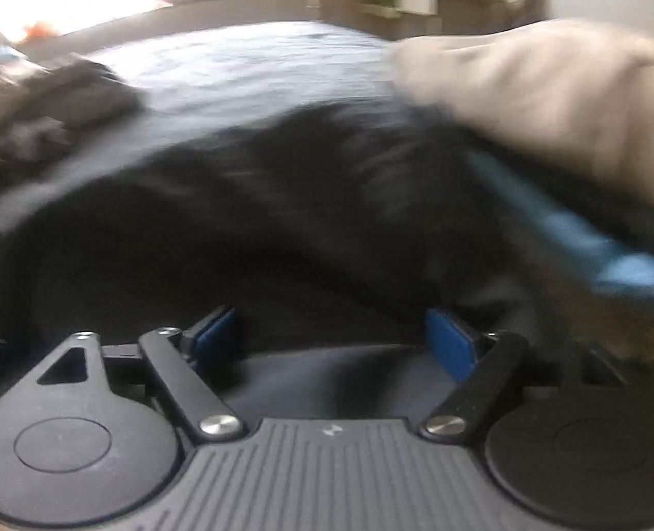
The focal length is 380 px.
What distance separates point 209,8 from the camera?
175.2 centimetres

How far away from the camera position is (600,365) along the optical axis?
0.235 feet

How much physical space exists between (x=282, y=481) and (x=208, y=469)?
0.01 meters

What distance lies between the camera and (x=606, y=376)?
6.8cm

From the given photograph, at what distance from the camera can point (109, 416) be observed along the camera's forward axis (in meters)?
0.06

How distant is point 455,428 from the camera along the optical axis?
0.06 metres

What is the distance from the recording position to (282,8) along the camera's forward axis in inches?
71.87

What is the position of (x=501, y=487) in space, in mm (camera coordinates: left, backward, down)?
(-25, -45, 33)

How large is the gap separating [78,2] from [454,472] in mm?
2761

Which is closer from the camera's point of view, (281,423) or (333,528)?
(333,528)

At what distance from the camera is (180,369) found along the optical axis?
77 mm

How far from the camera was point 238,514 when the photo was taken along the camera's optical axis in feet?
0.13

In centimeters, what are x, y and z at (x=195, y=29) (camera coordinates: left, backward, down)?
(76.3, -181.2, -133.1)

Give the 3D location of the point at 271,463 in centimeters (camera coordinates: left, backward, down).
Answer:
(0.8, -5.0, 2.9)

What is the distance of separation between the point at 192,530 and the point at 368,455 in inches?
1.07

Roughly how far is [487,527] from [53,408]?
7.3cm

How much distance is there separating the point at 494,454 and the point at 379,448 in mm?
18

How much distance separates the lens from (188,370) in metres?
0.08
